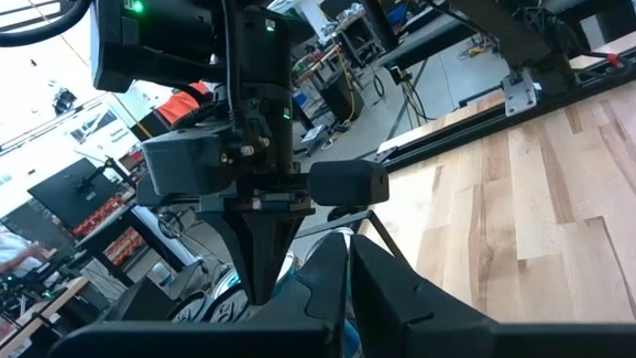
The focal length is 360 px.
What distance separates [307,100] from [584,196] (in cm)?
494.3

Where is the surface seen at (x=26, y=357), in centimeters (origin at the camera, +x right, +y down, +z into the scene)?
(-187.2, 114.7, 222.8)

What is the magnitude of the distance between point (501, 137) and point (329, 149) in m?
3.666

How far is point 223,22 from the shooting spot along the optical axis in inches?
9.10

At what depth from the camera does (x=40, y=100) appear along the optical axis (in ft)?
14.486

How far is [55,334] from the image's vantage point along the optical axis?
234.8 centimetres

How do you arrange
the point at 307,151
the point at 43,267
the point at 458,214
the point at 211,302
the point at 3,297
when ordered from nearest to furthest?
the point at 211,302
the point at 458,214
the point at 3,297
the point at 43,267
the point at 307,151

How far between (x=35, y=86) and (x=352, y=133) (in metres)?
3.989

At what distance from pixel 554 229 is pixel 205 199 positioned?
15.19 inches

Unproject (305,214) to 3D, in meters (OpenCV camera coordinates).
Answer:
(-0.009, 0.025, 0.255)

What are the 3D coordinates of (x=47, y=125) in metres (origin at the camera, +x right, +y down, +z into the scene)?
(-3.385, -0.675, 4.400)

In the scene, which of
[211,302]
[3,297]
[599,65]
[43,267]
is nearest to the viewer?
[211,302]

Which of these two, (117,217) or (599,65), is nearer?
(599,65)

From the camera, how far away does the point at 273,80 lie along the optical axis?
0.248m

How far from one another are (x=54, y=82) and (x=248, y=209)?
556.5 cm

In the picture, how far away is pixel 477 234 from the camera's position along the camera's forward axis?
47.7cm

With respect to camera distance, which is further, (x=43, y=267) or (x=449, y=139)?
(x=43, y=267)

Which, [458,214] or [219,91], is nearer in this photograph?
[219,91]

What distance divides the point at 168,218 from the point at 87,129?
2227mm

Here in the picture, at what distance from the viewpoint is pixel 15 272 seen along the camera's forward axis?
102.26 inches

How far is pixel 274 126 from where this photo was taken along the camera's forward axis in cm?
24.6

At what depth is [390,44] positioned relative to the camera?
1.161 meters

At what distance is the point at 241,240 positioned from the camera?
0.837ft
